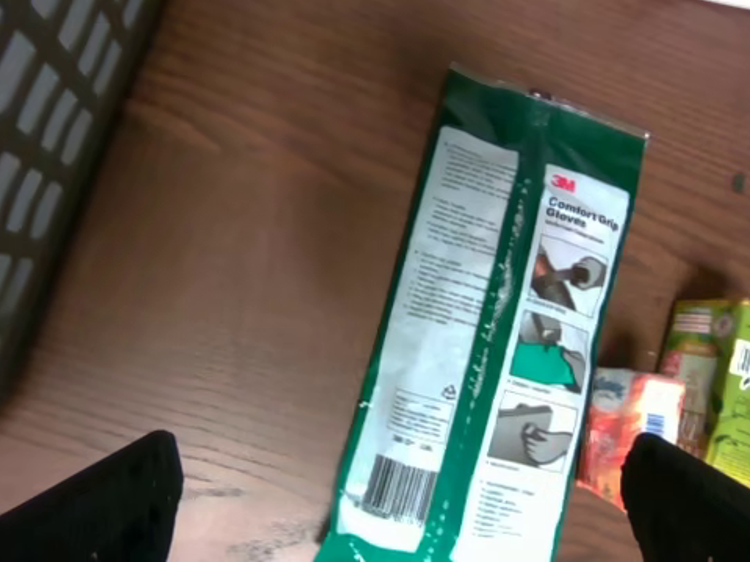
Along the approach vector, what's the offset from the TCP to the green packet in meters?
0.187
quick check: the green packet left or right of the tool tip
right
